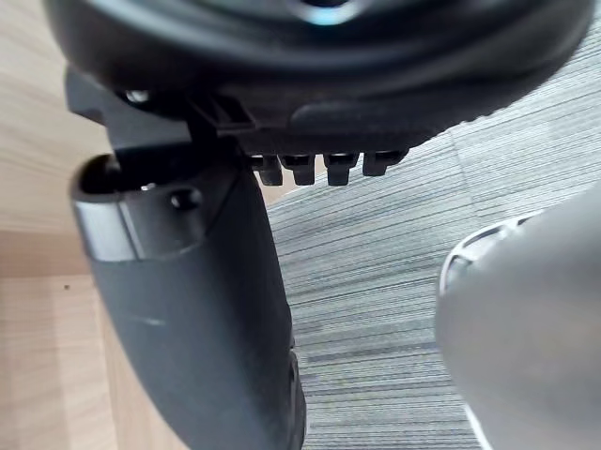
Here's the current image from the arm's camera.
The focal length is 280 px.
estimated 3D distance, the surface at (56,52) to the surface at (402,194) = 509 millimeters
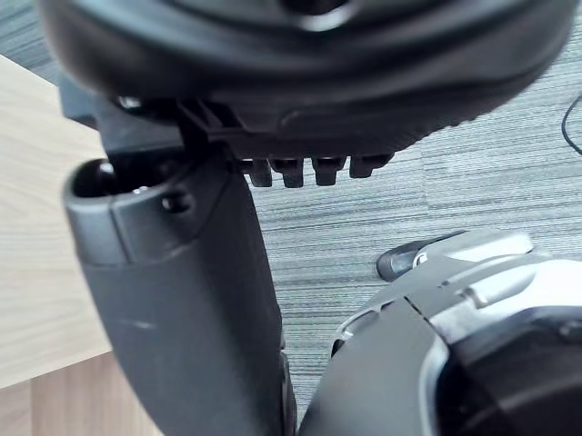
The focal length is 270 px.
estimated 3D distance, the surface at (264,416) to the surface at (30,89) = 534 millimeters
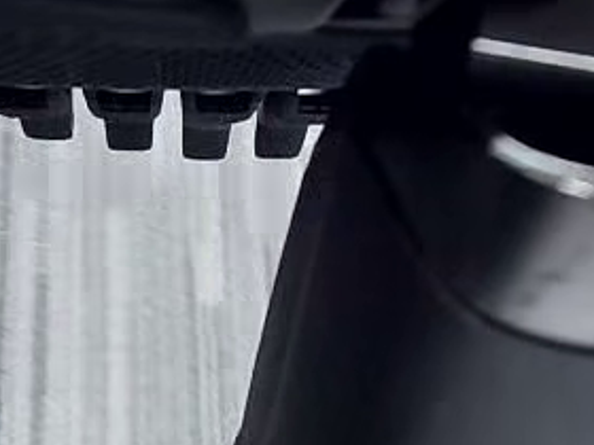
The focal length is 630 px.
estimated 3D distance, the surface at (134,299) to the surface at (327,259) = 582 millimeters
